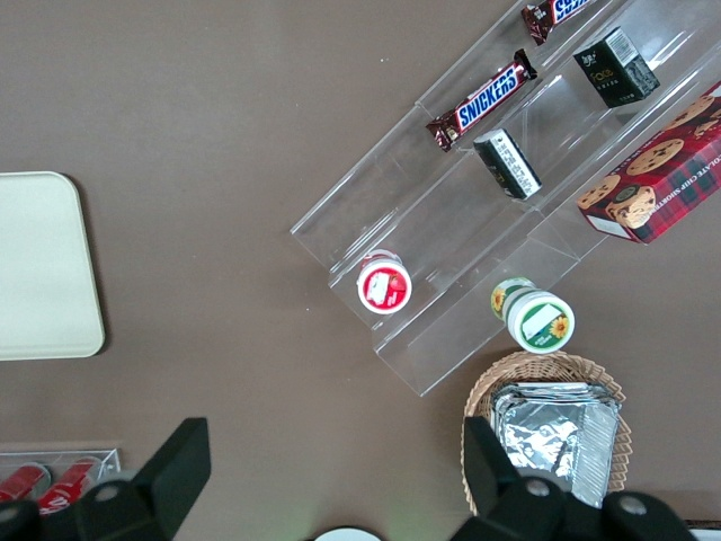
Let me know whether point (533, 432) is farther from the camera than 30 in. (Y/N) N
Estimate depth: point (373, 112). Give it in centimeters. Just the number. 56
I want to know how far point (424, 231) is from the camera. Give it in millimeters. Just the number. 599
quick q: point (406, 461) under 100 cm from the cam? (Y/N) Y
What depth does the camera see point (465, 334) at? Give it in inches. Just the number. 21
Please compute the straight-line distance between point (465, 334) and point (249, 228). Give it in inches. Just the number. 12
